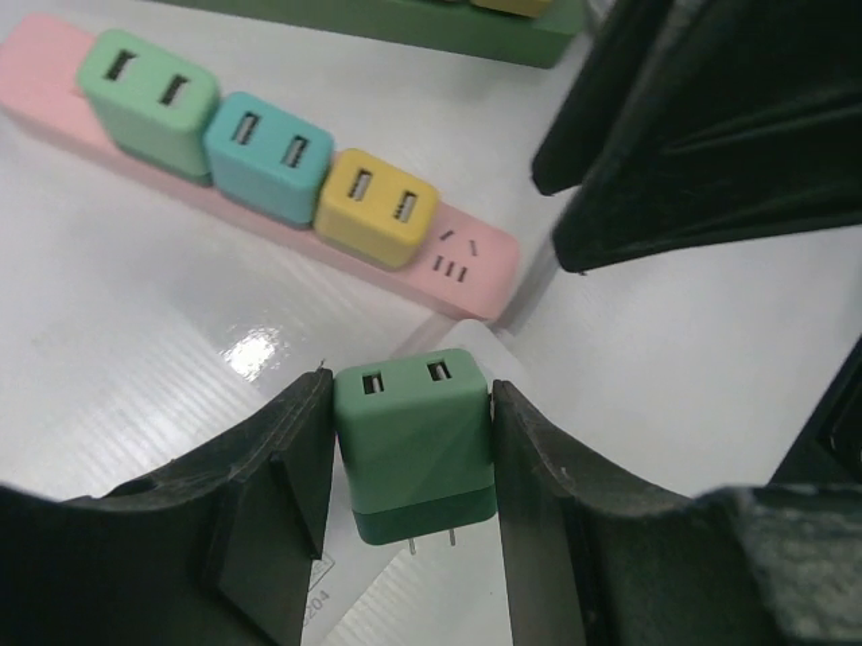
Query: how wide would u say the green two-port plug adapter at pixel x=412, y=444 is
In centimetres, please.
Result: Around 3.8 cm
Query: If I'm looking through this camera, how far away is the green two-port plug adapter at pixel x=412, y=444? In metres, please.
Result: Around 0.133 m
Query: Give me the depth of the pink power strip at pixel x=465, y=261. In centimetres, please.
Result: Around 24.3 cm
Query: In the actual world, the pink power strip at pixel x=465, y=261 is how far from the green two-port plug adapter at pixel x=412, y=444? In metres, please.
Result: Around 0.126 m
